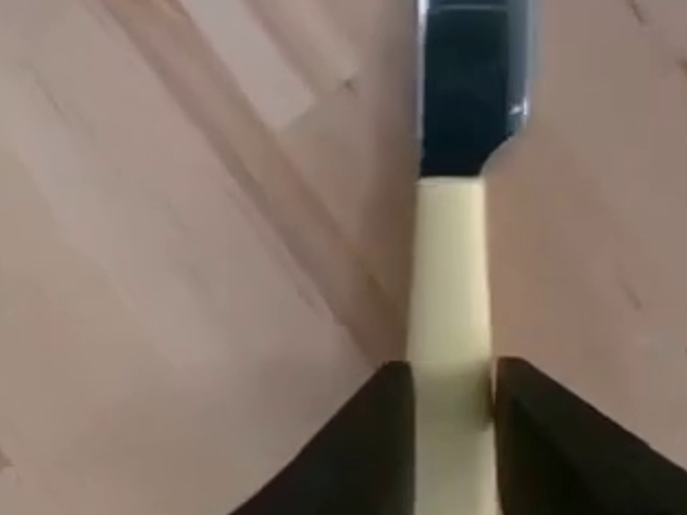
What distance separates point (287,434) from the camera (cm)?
The camera is 13.3 cm from point (287,434).
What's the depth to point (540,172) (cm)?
The depth is 10.7 cm.
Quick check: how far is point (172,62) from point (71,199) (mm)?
My estimate is 33 mm.
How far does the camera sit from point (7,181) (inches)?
I'd say 5.4 in.
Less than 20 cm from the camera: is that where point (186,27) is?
Yes.
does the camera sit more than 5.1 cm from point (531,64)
Yes.
